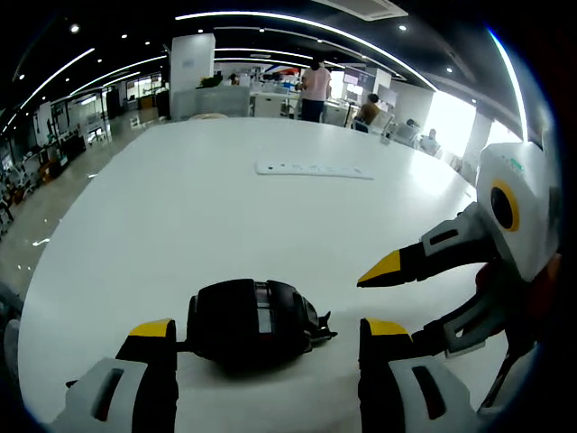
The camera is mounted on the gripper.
The surface at [410, 301] has a depth from the camera of 19.4 cm.
Relative to the camera, the surface at [372, 197] sits at a depth of 37.1 cm.
The surface at [242, 142] appears at a camera distance of 51.4 cm.
The surface at [351, 145] lies at roughly 65.0 cm from the camera.
The surface at [140, 291] has a depth from the camera of 16.6 cm.
